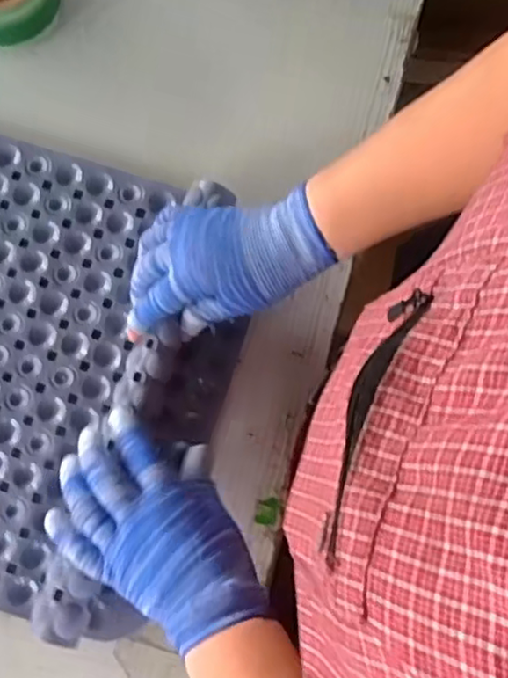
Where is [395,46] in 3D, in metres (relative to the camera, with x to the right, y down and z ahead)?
(0.126, -0.267, 0.634)

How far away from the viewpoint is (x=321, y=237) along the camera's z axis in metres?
0.457

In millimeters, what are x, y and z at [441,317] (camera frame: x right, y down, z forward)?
(75, -8, 282)

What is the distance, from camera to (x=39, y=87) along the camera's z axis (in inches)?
23.56

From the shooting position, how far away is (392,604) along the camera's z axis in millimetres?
236

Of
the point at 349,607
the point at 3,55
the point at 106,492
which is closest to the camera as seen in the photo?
the point at 349,607

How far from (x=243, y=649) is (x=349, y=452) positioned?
17.9 cm

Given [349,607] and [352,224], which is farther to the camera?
[352,224]

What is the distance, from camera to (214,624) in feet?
1.320

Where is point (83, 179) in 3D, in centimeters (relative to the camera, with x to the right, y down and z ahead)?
(-14.9, -13.6, 56.1)

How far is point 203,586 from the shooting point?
1.336ft

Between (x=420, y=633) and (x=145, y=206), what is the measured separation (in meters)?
0.422

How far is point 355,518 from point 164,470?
20.3 cm

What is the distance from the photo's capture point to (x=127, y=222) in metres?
0.554

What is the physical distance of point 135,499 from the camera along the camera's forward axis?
425 millimetres

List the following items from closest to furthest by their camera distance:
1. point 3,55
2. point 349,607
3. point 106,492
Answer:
point 349,607 → point 106,492 → point 3,55

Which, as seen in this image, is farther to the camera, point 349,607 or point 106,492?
point 106,492

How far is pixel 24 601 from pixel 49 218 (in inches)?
12.23

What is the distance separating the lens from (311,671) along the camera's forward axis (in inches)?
13.10

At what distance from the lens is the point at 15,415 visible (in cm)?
51.1

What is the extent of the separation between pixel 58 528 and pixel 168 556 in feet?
0.279

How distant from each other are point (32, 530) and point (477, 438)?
37.4 cm
